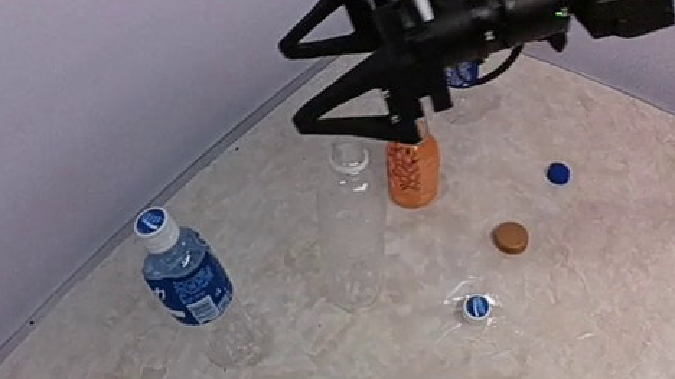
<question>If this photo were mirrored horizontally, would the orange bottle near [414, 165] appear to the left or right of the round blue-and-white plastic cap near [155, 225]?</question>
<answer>left</answer>
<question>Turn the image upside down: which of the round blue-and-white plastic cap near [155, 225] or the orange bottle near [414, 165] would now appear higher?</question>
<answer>the round blue-and-white plastic cap</answer>
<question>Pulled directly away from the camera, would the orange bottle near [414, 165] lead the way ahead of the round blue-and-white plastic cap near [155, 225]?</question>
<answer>yes</answer>
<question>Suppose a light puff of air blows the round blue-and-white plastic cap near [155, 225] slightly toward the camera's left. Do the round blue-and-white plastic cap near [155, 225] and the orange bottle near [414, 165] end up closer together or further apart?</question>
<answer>further apart</answer>
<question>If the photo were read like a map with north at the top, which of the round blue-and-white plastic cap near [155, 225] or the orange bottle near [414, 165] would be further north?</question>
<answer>the orange bottle</answer>
